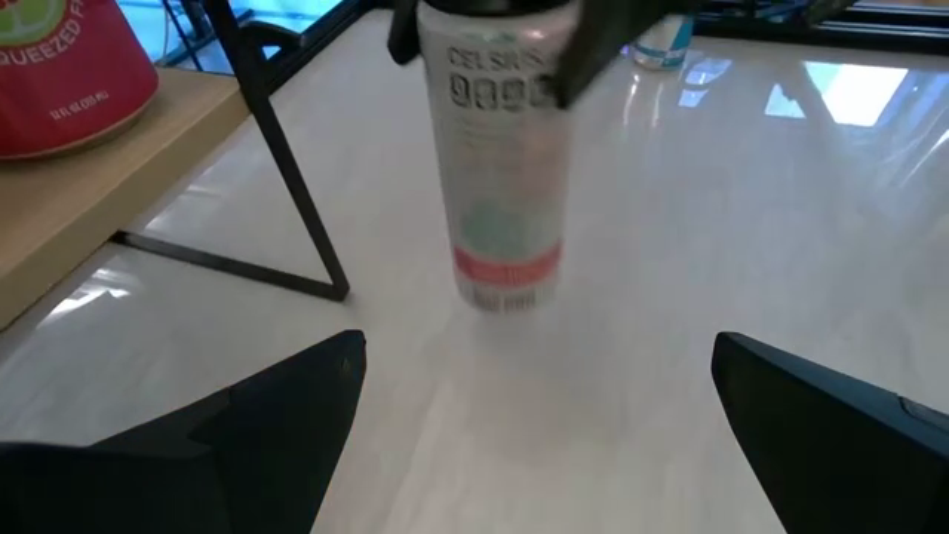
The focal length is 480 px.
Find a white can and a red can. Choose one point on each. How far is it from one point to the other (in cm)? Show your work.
White can: at (501, 126), depth: about 16.2 cm
Red can: at (77, 71), depth: about 14.6 cm
Difference in the image plane: about 13.1 cm
Depth difference = 16.2 - 14.6 = 1.6 cm
Total distance = sqrt(difference in the image plane^2 + depth difference^2) = sqrt(13.1^2 + 1.6^2) = 13.2 cm
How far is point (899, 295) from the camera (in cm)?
29.1
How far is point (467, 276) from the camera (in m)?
0.226
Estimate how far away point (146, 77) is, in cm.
17.0
